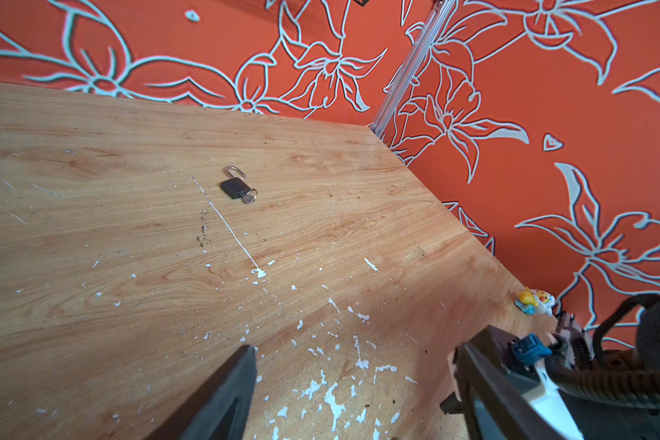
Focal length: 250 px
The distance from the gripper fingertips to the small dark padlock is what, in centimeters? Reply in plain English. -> Roughly 34.1 centimeters.
